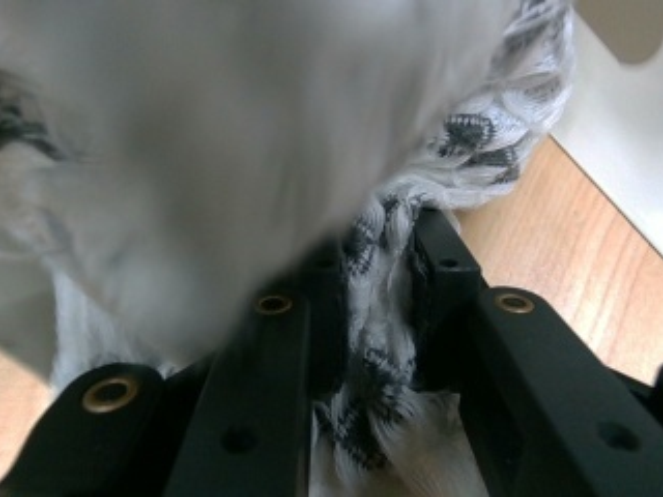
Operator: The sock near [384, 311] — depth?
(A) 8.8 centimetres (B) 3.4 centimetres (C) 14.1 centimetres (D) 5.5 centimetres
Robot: A
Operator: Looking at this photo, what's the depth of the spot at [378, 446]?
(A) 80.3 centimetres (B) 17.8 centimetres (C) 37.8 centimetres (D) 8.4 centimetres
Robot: D
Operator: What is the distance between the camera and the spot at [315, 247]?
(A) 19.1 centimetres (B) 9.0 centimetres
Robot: B
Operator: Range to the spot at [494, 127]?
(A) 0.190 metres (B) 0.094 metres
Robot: B
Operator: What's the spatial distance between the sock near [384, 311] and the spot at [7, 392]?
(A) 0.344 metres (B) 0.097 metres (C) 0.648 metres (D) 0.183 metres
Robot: B
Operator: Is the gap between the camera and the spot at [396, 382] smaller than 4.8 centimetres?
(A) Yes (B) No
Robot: B
